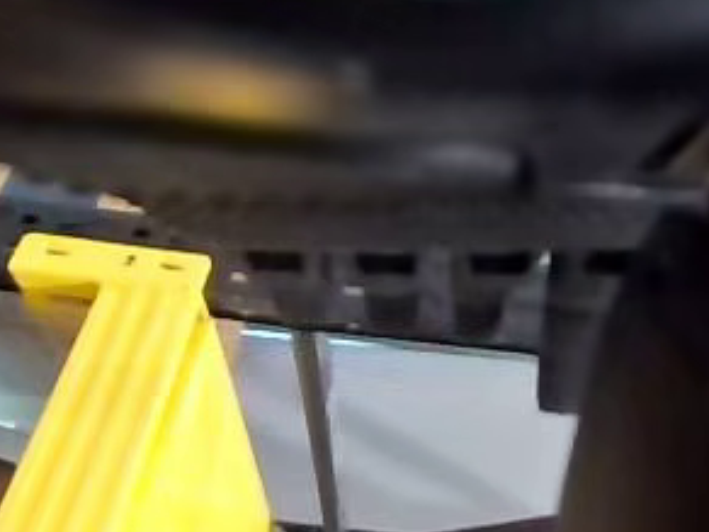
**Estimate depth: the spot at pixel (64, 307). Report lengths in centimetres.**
It's roughly 37.6 centimetres from the lens.

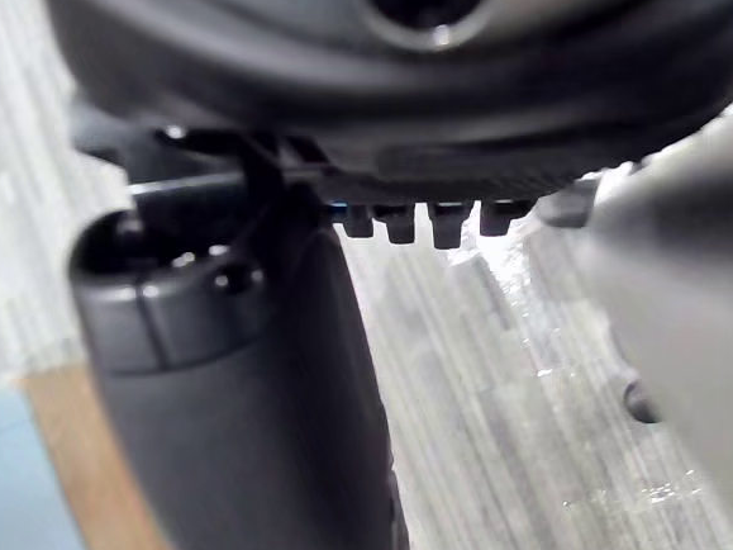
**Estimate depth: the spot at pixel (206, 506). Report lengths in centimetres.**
It's roughly 6.4 centimetres from the lens.

